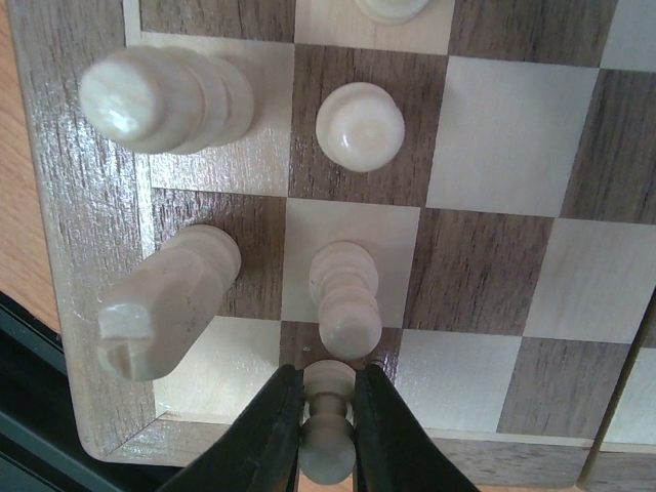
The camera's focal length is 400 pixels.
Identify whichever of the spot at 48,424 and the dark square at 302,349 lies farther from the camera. the spot at 48,424
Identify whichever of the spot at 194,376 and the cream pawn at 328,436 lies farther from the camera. the spot at 194,376
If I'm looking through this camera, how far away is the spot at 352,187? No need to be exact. ~9 centimeters
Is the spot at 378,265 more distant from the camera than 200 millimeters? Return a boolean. false
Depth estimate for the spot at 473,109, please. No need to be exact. ~8 centimeters
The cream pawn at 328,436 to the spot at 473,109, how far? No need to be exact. ~7 centimeters
